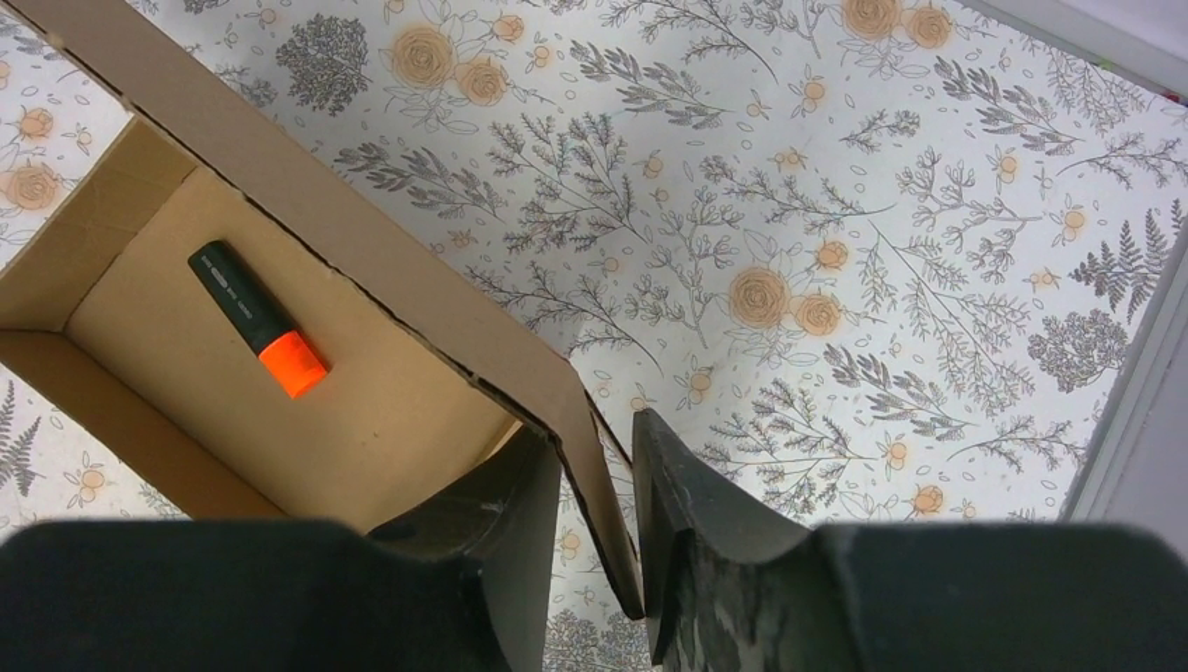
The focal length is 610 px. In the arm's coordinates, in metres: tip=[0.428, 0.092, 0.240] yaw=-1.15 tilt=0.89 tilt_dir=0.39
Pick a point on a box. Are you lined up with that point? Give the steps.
Box: at (121, 342)
Going straight down, the gripper lands at: (584, 375)
Error right in the picture ≈ -0.287 m
Error up in the picture ≈ 0.021 m
Picture right, in the arm's axes = (cos(yaw), sin(yaw)) = (cos(-1.15), sin(-1.15)) = (0.408, -0.913)
Picture up, in the arm's axes = (-sin(yaw), cos(yaw)) = (0.913, 0.408)
Move = error right × picture right + error up × picture up = -0.287 × (0.408, -0.913) + 0.021 × (0.913, 0.408) = (-0.098, 0.271) m
Target = tip + move = (0.428, 0.092) + (-0.098, 0.271) = (0.330, 0.363) m
Distance to move = √((-0.098)² + 0.271²) = 0.288 m
Lined up (within 0.02 m)? 0.288 ≥ 0.02, so no
